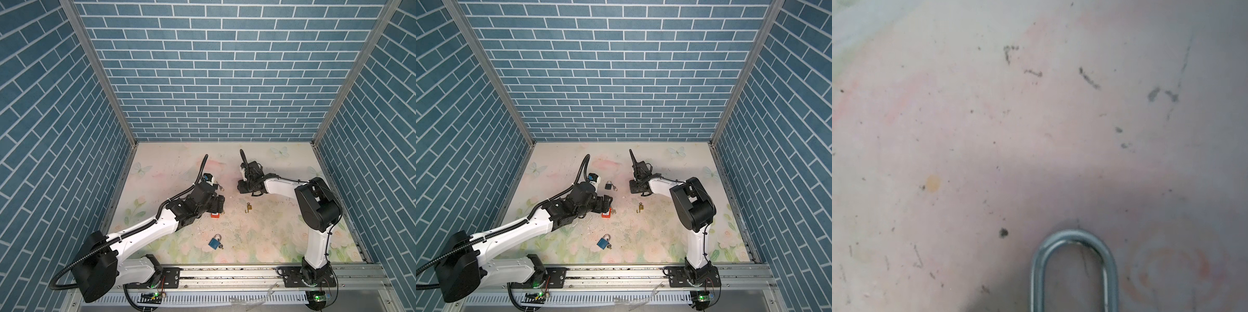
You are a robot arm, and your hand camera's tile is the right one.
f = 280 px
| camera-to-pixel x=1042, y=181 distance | 10.4 cm |
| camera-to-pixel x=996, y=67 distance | 11.4 cm |
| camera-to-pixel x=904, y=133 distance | 11.0 cm |
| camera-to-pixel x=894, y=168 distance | 10.7 cm |
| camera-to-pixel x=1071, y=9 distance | 11.7 cm |
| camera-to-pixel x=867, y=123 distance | 11.1 cm |
